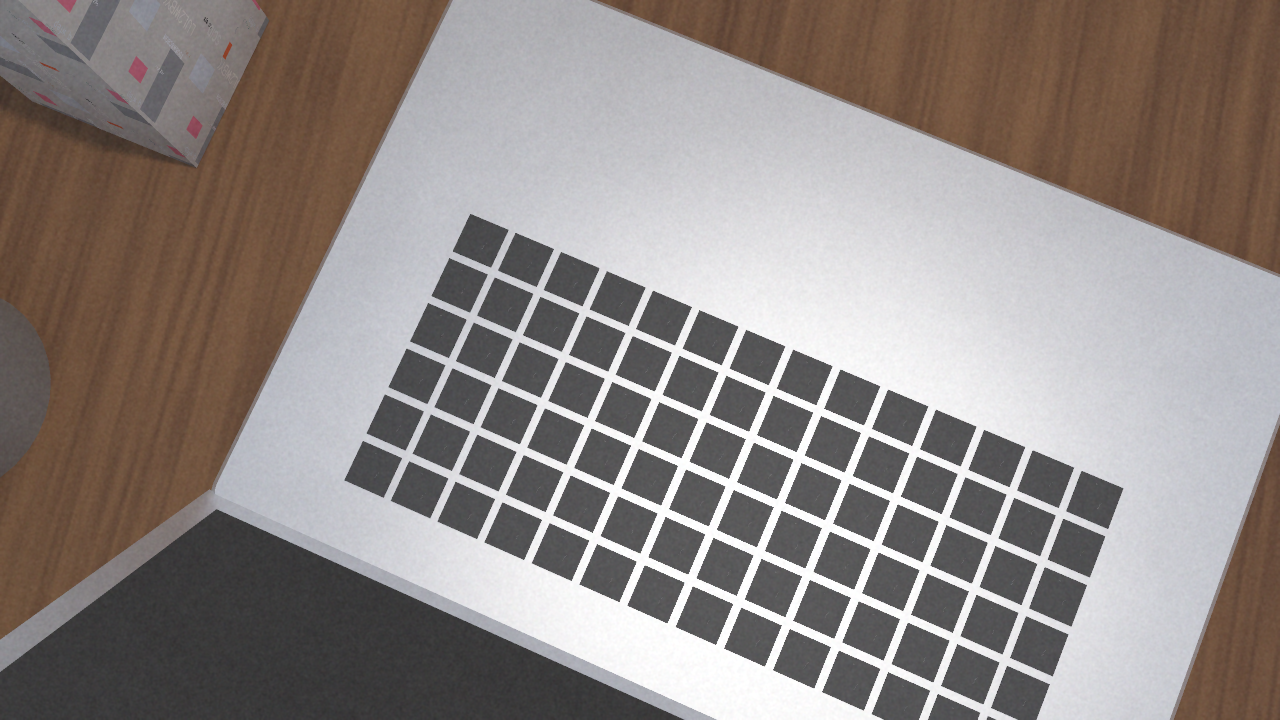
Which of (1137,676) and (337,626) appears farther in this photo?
(1137,676)

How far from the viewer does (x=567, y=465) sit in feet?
1.671

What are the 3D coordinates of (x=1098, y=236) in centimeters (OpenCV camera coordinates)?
(17.3, -4.7, 52.1)

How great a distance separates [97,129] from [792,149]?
276 millimetres

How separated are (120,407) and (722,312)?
0.233m

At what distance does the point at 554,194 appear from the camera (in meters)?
0.528

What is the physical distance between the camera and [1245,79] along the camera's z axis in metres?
0.543

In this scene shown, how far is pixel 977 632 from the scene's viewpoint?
0.495m

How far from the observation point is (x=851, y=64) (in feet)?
1.797

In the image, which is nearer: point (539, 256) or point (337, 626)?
point (337, 626)

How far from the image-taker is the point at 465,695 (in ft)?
1.482

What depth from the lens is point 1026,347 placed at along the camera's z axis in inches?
20.23

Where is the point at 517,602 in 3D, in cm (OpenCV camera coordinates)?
(-4.4, 8.8, 50.1)

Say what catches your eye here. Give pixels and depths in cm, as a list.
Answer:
- laptop (697, 425): 51.1 cm

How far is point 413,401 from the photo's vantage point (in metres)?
0.515

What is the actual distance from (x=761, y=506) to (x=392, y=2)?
0.821 ft

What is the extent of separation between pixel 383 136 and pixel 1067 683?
12.83 inches
